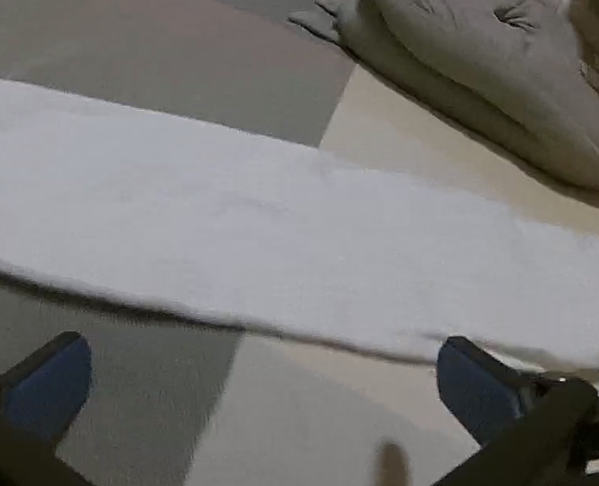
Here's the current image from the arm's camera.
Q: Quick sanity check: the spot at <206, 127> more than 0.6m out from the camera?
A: nope
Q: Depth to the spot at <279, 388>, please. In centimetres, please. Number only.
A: 16.9
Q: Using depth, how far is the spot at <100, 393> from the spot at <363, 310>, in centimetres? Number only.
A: 9.8
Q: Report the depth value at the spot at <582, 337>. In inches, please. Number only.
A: 9.7
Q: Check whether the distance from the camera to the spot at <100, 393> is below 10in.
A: yep
